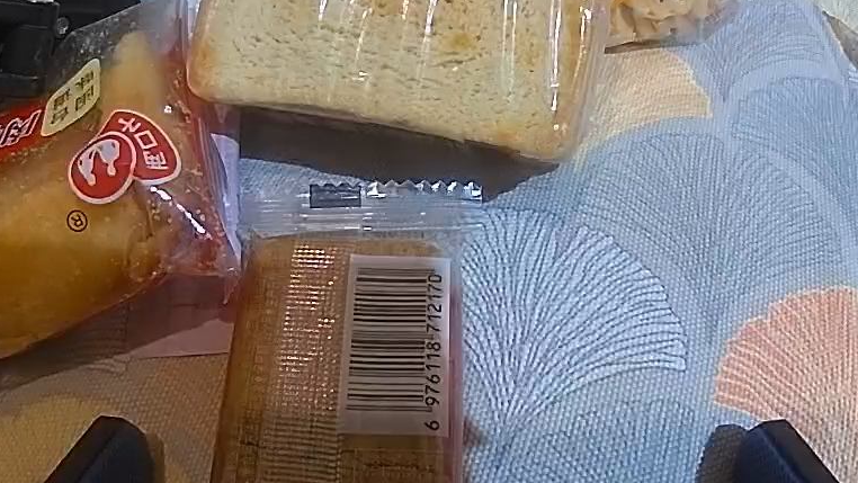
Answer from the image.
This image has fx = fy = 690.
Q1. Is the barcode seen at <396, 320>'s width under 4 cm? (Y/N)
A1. Y

